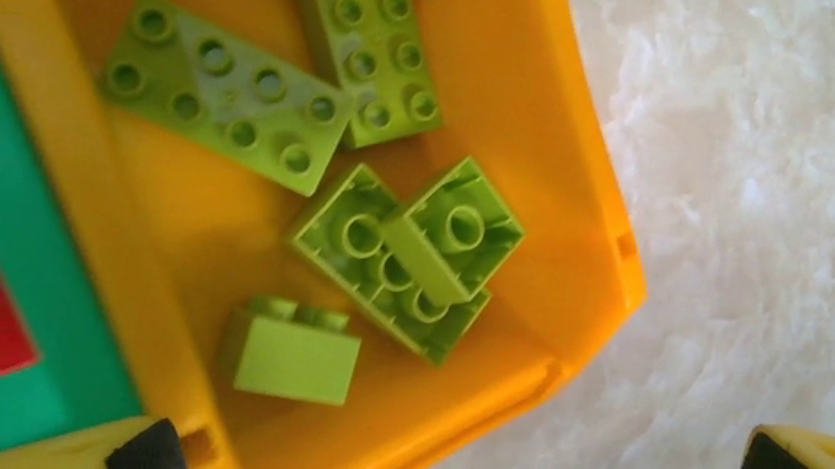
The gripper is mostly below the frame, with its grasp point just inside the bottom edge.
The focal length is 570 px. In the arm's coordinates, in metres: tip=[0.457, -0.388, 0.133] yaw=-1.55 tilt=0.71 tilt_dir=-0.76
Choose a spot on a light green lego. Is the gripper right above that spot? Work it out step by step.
Light green lego: at (176, 70)
Spot straight below the gripper: (320, 370)
Gap right in the picture: about -0.036 m
Gap up in the picture: about 0.081 m
Picture right, in the arm's axes = (cos(yaw), sin(yaw)) = (cos(-1.55), sin(-1.55)) = (0.021, -1.000)
Picture up, in the arm's axes = (-sin(yaw), cos(yaw)) = (1.000, 0.021)
Move = gap right * picture right + gap up * picture up = -0.036 * (0.021, -1.000) + 0.081 * (1.000, 0.021) = (0.080, 0.038) m
New position = tip + move = (0.457, -0.388) + (0.080, 0.038) = (0.537, -0.350) m
Distance to move = sqrt(0.080^2 + 0.038^2) = 0.089 m
Lined up (within 0.02 m)? 0.089 >= 0.02, so no
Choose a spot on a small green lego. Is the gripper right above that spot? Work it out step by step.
Small green lego: at (334, 235)
Spot straight below the gripper: (320, 370)
Gap right in the picture: about 0.008 m
Gap up in the picture: about 0.037 m
Picture right, in the arm's axes = (cos(yaw), sin(yaw)) = (cos(-1.55), sin(-1.55)) = (0.021, -1.000)
Picture up, in the arm's axes = (-sin(yaw), cos(yaw)) = (1.000, 0.021)
Move = gap right * picture right + gap up * picture up = 0.008 * (0.021, -1.000) + 0.037 * (1.000, 0.021) = (0.037, -0.007) m
New position = tip + move = (0.457, -0.388) + (0.037, -0.007) = (0.494, -0.395) m
Distance to move = sqrt(0.037^2 + (-0.007)^2) = 0.038 m
Lined up (within 0.02 m)? 0.038 >= 0.02, so no
